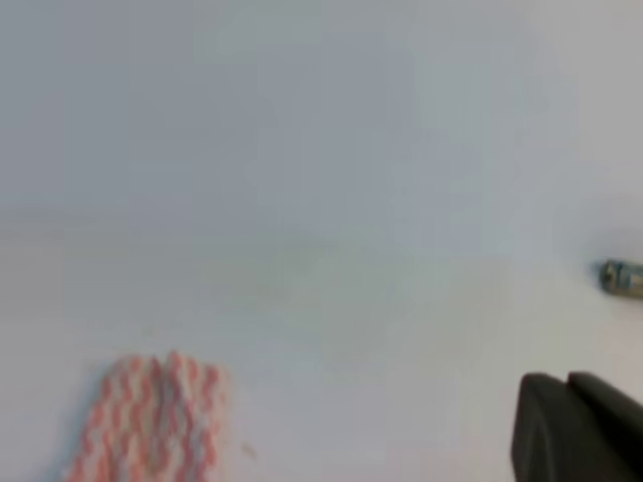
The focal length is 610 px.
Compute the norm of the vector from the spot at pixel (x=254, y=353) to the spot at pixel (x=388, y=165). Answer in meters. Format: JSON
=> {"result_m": 0.23}
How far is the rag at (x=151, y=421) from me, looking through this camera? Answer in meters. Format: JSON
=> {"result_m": 0.36}
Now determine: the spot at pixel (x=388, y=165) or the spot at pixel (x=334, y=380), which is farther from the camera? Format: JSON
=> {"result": "spot at pixel (x=388, y=165)"}
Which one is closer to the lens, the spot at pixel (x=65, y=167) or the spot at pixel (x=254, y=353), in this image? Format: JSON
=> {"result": "spot at pixel (x=254, y=353)"}
